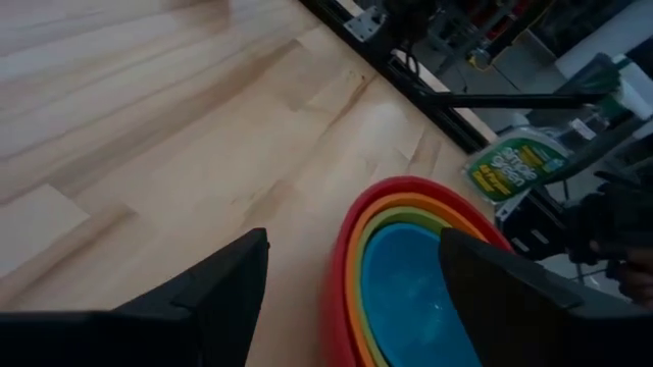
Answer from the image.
What is the depth value of the red bowl near (341,352)? No need to be exact.
Answer:
The scene depth at the red bowl near (341,352) is 8 inches.
left or right for the blue bowl near (415,325)
Answer:
Horizontally, the blue bowl near (415,325) is offset from the gripper to the right.
Going by the picture from the wrist, should the gripper shift up or shift down to point at the red bowl near (341,352)?
Answer:
Per the wrist feed, pointing the jaws at the red bowl near (341,352) needs a move down.
How far ahead of your fingertips is the blue bowl near (415,325), counting only the way the gripper faces? No need to be exact.
Answer:
In the gripper's forward direction, the gap from the tips to the blue bowl near (415,325) measures 6 inches.
